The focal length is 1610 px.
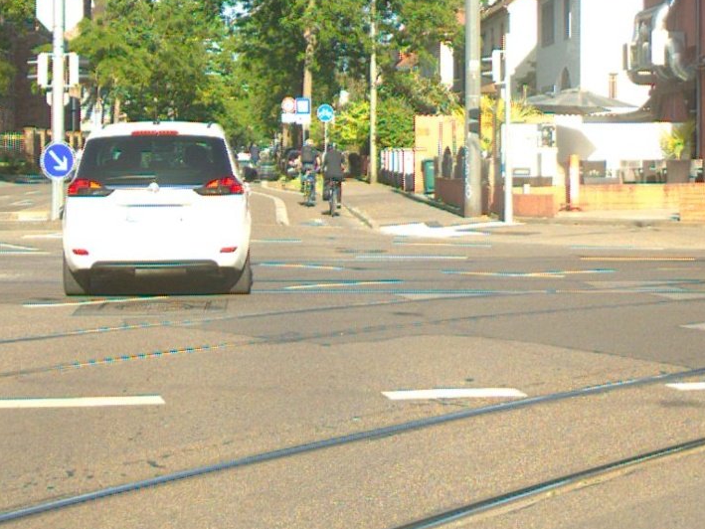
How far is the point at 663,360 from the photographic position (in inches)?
448

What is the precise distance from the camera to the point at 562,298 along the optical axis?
15.5 meters

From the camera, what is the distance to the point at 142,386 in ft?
32.7

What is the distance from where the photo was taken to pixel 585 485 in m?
7.46

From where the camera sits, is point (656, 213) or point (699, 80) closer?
point (656, 213)

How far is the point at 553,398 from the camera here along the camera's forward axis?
10092 mm

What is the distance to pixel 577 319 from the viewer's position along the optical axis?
1372 cm

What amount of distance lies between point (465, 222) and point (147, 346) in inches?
847

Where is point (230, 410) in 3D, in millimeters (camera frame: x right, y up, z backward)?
(-695, -785, -9206)

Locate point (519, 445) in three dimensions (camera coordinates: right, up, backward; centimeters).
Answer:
(85, -88, -830)

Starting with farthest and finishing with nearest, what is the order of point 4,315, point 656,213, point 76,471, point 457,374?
1. point 656,213
2. point 4,315
3. point 457,374
4. point 76,471

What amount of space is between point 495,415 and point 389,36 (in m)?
57.4

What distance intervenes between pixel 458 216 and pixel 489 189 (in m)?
2.36

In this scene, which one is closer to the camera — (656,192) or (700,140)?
(656,192)

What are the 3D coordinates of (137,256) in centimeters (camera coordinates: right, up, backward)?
(-193, 8, -1452)

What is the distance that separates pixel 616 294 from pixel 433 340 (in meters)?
4.21

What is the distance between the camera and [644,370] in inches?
431

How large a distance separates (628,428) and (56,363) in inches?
162

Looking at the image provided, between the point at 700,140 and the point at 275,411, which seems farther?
the point at 700,140

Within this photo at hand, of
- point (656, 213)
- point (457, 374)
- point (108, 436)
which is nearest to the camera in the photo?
point (108, 436)

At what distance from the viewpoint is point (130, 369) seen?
10614 mm

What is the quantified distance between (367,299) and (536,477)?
7.95 metres

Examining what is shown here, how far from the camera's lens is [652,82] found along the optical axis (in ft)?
146
